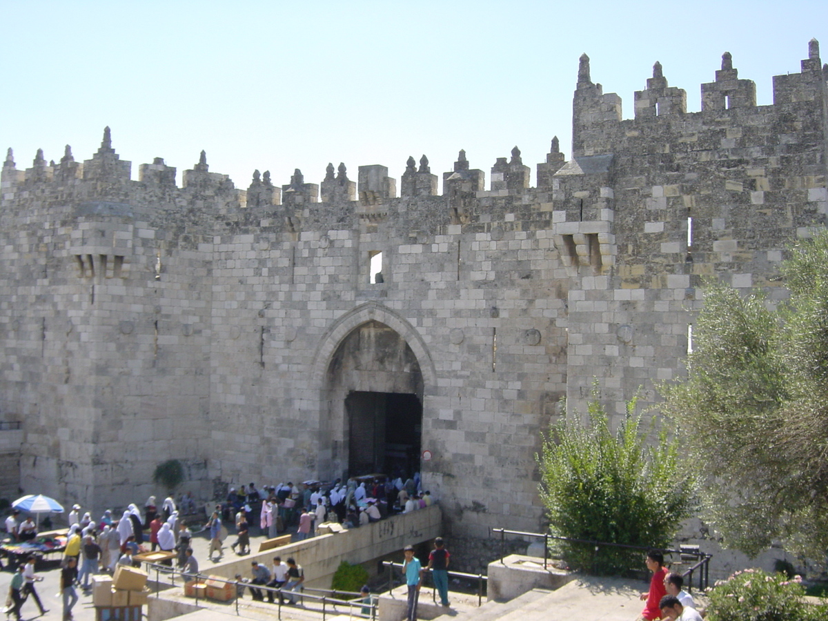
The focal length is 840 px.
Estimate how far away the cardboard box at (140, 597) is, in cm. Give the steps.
Endpoints: (128, 593), (149, 593)
Real size: about 33.1 cm
Size in pixels = 149 - 128 = 21 px
Depth = focal length * real size / size in pixels = 840 * 33.1 / 21 = 1324.0 cm
